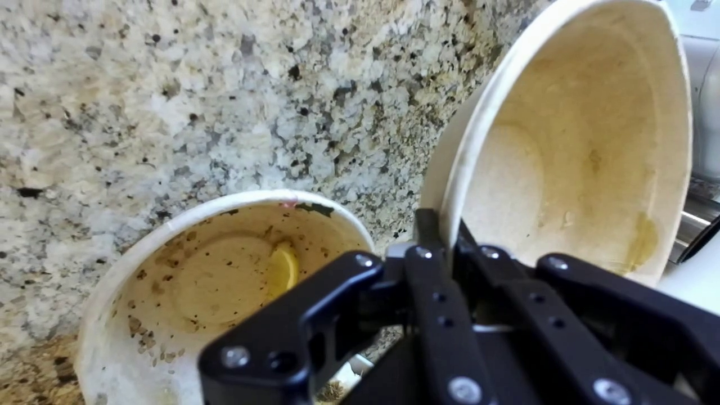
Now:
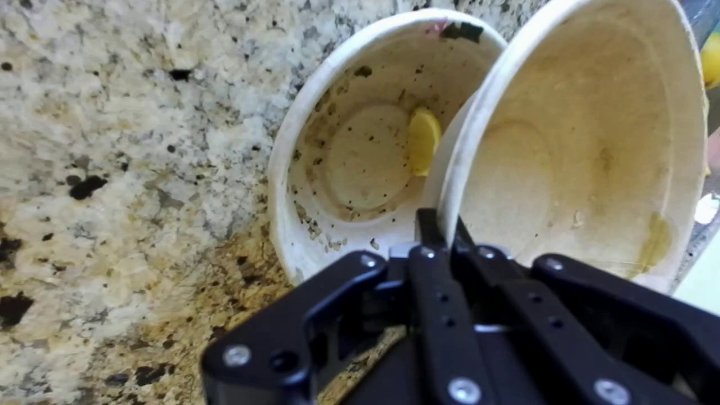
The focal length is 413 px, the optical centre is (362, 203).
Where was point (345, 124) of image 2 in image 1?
[203, 249]
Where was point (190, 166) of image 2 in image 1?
[21, 272]
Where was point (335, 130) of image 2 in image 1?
[191, 253]
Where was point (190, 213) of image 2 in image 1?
[9, 314]
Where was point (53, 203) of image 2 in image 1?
out of view
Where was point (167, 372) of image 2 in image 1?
out of view
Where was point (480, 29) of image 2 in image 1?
[331, 209]
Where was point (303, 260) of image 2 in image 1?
[115, 381]
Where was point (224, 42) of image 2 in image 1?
[86, 170]
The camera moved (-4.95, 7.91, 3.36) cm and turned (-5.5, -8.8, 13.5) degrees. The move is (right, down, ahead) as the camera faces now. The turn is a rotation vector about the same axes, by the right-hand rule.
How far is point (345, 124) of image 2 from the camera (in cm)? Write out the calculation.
Match in image 1: (203, 249)
Lens distortion: small
With the camera's turn undone = (203, 249) rotated by (5.5, 8.8, -13.5) degrees = (282, 235)
Shift in y = 235 - 124 = 111 px
Pixels from centre = 235 - 203 = 32 px
Depth = (focal length * move down - pixels from centre * move ahead) / shift = (413 * 7.91 - 32 * 3.36) / 111 = (3266.83 - 107.52) / 111 = 3159.31 / 111 = 28.5 cm
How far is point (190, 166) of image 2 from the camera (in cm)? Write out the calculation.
Match in image 1: (21, 272)
Lens distortion: small
With the camera's turn undone = (21, 272) rotated by (5.5, 8.8, -13.5) degrees = (138, 289)
Shift in y = 289 - 166 = 123 px
Pixels from centre = 289 - 203 = 86 px
Depth = (focal length * move down - pixels from centre * move ahead) / shift = (413 * 7.91 - 86 * 3.36) / 123 = (3266.83 - 288.96) / 123 = 2977.87 / 123 = 24.2 cm
